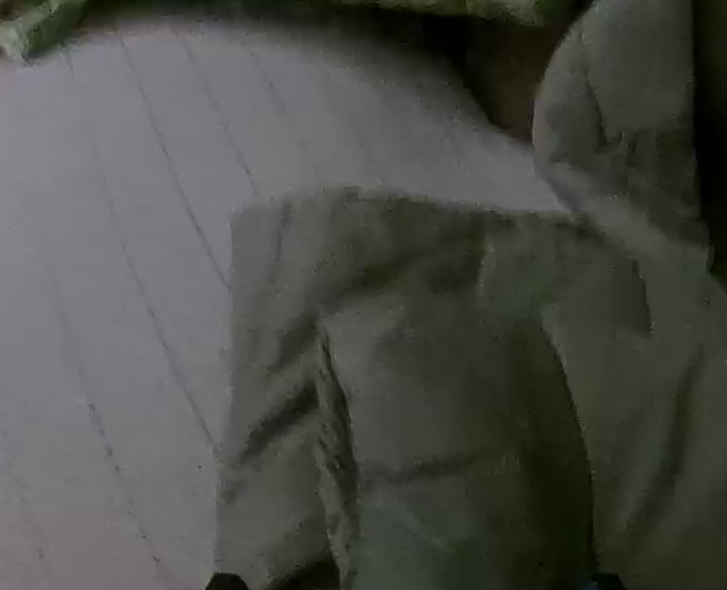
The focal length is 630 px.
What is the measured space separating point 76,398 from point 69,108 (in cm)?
18.9

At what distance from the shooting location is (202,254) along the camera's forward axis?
0.262 m

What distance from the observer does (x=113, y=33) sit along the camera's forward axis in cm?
36.6

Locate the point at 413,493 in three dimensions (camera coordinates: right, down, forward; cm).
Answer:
(1.0, 3.9, 11.9)

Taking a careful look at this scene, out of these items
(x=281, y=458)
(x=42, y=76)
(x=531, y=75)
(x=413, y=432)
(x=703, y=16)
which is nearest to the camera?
(x=413, y=432)

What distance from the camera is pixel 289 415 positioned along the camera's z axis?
16.0 cm

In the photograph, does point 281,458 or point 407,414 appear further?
point 281,458

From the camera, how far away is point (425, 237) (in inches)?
8.02

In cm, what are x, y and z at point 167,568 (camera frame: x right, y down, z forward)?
(-6.1, 7.9, 16.9)

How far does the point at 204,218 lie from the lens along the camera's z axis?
27.7 cm

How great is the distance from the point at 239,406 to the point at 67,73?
0.903 feet

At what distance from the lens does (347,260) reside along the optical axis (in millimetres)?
186

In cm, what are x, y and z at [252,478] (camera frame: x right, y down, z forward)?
(-2.9, 4.6, 15.2)

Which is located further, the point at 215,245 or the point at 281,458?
the point at 215,245

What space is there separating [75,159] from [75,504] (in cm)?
18.2

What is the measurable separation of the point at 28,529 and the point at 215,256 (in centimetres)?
13.6

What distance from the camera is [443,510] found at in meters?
0.117

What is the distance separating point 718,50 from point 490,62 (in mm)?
197

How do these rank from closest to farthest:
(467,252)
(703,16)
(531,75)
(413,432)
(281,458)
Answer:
(413,432) < (281,458) < (467,252) < (703,16) < (531,75)

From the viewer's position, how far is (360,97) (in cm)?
37.1

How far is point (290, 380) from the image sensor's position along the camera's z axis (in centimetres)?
16.5

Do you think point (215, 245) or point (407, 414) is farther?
point (215, 245)

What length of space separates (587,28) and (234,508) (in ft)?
0.849
